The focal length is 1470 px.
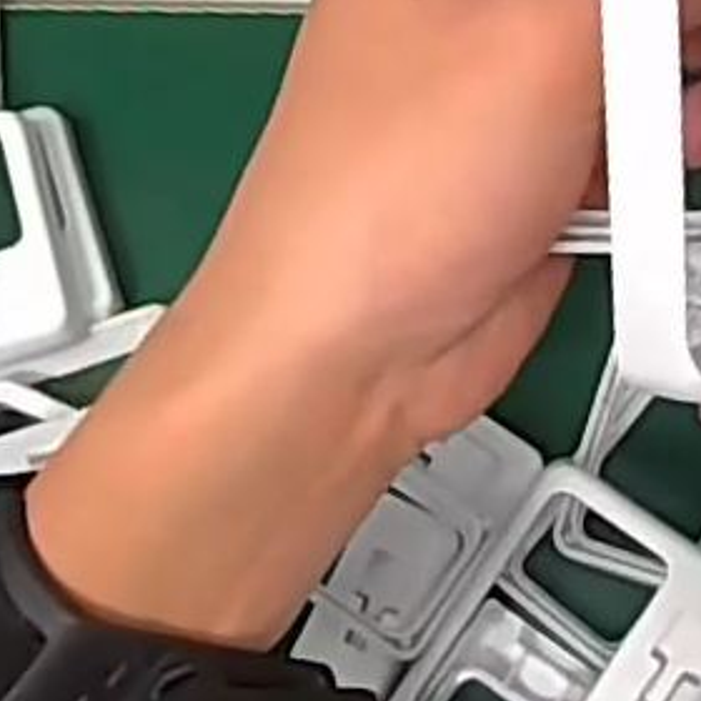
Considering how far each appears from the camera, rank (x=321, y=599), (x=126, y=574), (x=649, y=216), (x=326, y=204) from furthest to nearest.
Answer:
1. (x=321, y=599)
2. (x=126, y=574)
3. (x=326, y=204)
4. (x=649, y=216)

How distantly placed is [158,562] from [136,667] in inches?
0.93

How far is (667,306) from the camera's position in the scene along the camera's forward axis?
0.20 metres

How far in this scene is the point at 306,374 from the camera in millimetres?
221

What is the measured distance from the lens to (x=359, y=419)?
0.773 ft

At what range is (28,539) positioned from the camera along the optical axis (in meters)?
0.25

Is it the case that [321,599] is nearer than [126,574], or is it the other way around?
[126,574]

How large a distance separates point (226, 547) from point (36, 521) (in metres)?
0.03

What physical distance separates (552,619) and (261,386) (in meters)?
0.18

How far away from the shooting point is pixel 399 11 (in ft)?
0.73

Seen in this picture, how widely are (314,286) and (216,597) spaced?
0.06 metres

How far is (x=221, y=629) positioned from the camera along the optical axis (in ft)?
0.85

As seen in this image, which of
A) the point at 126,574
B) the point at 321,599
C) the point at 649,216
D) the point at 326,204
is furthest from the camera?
the point at 321,599

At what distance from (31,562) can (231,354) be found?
5.5 centimetres

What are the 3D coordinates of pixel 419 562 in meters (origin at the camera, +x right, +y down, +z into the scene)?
(0.018, 0.055, 0.382)

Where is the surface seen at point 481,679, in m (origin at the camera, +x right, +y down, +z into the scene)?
(0.034, 0.086, 0.384)

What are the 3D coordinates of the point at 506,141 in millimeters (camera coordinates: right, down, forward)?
(23, -30, 214)

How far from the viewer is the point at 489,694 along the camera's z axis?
1.257ft

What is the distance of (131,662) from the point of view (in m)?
0.25

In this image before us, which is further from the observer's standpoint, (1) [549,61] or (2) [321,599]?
(2) [321,599]

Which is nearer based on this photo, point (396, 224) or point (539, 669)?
point (396, 224)

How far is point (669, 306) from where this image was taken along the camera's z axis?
200mm
